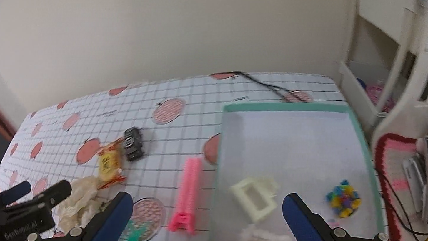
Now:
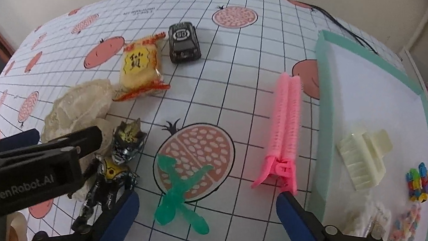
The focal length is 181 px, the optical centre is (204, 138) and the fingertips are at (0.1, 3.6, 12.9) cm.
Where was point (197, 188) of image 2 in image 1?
[145, 234]
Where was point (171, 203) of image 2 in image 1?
out of view
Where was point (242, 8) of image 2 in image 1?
[174, 100]
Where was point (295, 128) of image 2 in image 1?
[191, 193]
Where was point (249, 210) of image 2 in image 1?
out of view
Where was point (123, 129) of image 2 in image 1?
[103, 206]
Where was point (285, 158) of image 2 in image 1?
[185, 213]
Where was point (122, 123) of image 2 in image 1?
[102, 203]
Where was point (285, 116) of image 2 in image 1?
[186, 187]
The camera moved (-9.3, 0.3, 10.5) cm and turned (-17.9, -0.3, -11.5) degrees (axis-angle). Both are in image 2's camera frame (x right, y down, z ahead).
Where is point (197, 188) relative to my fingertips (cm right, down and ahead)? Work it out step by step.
In image 1: (145, 234)
Lens distortion: too large to triangulate
Depth ~ 14.1 cm
Right of the camera = (x - centre x) * depth / focal length = (197 - 204) * 14.1 / 181 = -0.5 cm
Down from the camera = (y - centre y) * depth / focal length = (188 - 138) * 14.1 / 181 = 3.9 cm
Offset = (right, down, depth) - fingertips = (-0.5, 3.9, 14.1) - (0.1, 3.6, 12.9) = (-0.6, 0.3, 1.2) cm
Between the fingers? maybe
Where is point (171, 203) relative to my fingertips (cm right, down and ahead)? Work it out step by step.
In image 1: out of view, so can't triangulate
Depth ~ 13.7 cm
Right of the camera ~ -2.7 cm
Down from the camera ~ 5.2 cm
Offset = (right, down, depth) - fingertips = (-2.7, 5.2, 13.7) - (0.1, 3.6, 12.9) = (-2.8, 1.6, 0.8) cm
Between the fingers? maybe
